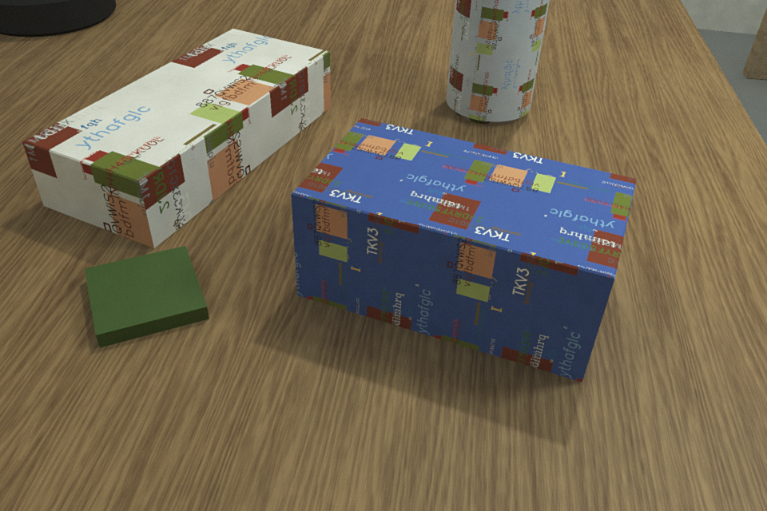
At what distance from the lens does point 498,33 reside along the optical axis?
0.50 m

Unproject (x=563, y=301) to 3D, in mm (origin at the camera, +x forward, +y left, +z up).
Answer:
(318, -82, -21)

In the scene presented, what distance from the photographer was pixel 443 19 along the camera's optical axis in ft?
2.37

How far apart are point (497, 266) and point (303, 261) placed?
106 mm

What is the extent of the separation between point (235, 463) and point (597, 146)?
0.36 m

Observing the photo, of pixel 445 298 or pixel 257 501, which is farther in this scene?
pixel 445 298

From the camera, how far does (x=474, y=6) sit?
49.2 cm

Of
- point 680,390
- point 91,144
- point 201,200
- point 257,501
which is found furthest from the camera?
point 201,200

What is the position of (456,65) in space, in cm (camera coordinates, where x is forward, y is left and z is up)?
(53.0, -5.6, 14.5)

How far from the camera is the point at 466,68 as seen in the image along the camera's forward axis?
0.52 meters

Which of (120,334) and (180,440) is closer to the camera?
(180,440)

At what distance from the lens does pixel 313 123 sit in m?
0.54

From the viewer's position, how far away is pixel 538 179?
0.36 meters

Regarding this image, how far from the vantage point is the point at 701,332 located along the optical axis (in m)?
0.37

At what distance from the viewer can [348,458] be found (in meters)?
0.31

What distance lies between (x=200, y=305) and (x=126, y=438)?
0.08 meters

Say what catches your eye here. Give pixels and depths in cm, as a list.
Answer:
- box (462, 243): 32.1 cm

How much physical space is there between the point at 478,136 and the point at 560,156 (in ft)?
0.21
